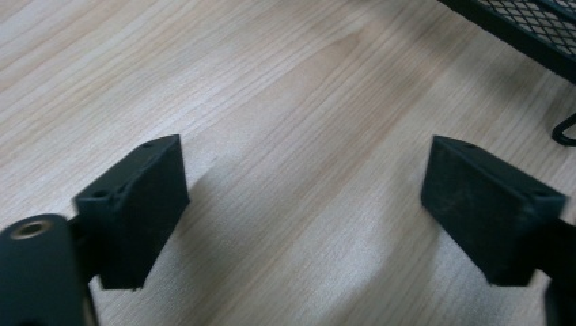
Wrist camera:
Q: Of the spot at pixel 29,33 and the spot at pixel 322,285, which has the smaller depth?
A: the spot at pixel 322,285
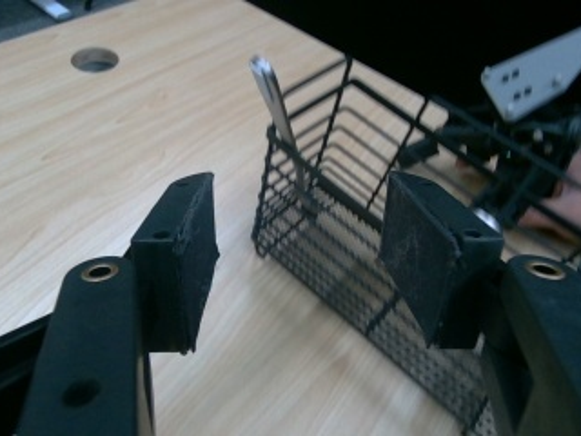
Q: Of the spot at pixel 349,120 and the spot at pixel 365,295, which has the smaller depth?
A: the spot at pixel 365,295
